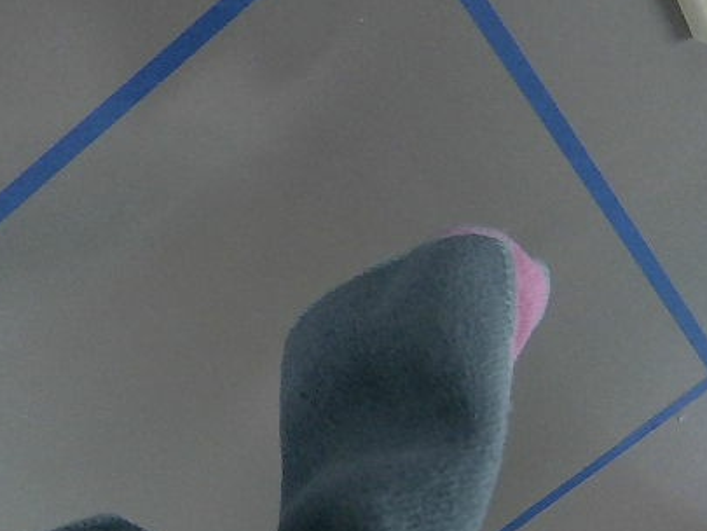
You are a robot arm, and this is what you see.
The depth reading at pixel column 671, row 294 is 495 millimetres.
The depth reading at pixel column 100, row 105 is 332 millimetres.
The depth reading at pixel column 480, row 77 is 381 millimetres.
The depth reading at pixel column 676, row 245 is 476 millimetres.
